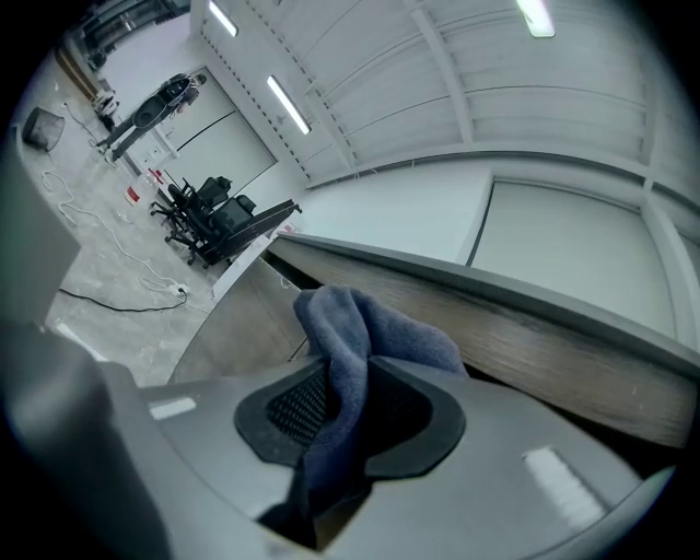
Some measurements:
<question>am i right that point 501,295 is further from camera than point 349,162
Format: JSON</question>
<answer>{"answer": false}</answer>
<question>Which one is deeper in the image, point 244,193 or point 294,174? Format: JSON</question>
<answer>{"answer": "point 294,174"}</answer>
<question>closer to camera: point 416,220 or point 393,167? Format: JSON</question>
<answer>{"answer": "point 416,220"}</answer>
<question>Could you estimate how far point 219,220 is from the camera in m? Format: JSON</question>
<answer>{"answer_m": 1.71}</answer>
